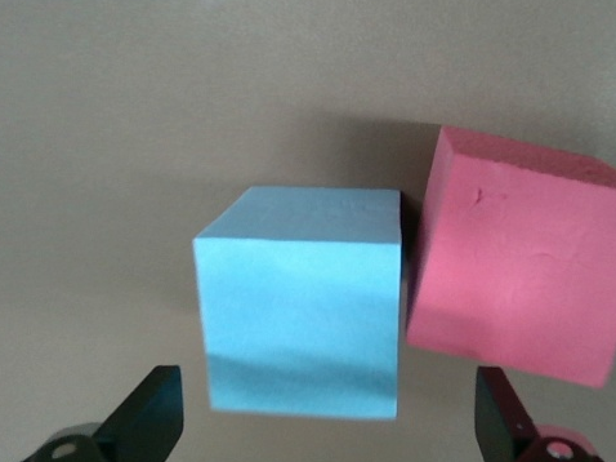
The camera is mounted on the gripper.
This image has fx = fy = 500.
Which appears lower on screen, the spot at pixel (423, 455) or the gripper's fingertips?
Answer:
the spot at pixel (423, 455)
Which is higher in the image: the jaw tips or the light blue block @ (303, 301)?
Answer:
the light blue block @ (303, 301)
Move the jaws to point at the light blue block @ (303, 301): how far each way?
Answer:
left by 6 mm, up by 35 mm
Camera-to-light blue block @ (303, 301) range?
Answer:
148 mm
